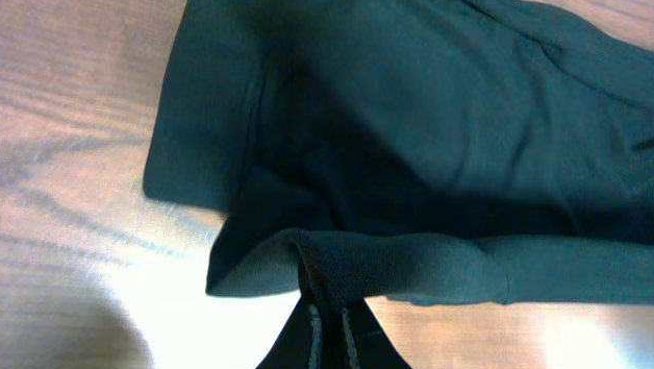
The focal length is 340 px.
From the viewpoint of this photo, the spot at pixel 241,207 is 241 mm away.
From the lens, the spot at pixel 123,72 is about 235 mm away.
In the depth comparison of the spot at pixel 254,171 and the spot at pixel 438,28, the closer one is the spot at pixel 254,171.
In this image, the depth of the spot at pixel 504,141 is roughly 316 mm.
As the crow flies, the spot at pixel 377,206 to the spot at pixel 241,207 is 109 mm.
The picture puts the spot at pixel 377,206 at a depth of 279 mm.
